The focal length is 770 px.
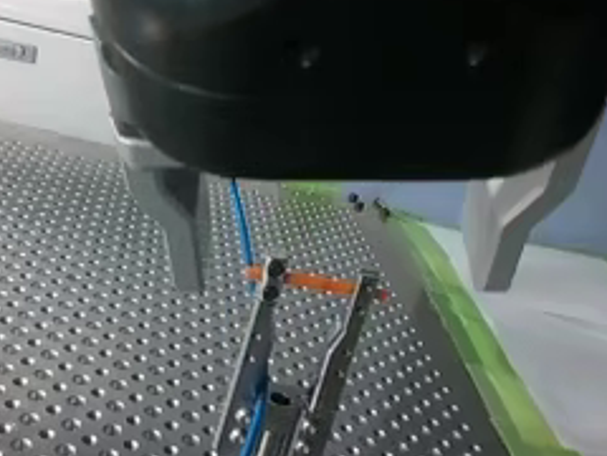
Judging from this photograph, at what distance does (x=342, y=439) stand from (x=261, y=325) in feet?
0.789

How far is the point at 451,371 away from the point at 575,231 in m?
0.552

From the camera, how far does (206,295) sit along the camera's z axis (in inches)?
21.61

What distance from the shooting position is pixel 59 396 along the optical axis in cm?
39.5

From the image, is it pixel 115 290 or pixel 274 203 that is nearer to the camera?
pixel 115 290

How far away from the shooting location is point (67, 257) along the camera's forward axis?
1.795ft

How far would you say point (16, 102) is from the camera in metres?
1.214

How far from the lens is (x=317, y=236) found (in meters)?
0.729

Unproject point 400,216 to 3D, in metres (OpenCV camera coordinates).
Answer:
(0.109, -0.013, 0.861)

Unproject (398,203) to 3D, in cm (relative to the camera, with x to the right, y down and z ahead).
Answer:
(11.3, -2.9, 92.0)

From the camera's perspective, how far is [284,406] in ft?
0.715

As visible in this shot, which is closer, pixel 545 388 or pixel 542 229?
pixel 545 388

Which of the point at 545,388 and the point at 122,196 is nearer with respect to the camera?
the point at 545,388

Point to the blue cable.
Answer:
(241, 224)

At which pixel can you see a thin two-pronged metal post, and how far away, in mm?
[256, 348], 209 mm

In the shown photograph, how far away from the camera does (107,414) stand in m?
0.391

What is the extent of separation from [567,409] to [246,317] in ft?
0.761

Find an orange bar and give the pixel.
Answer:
(317, 285)

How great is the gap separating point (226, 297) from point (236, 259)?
0.075 meters

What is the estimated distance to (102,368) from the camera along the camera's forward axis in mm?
428
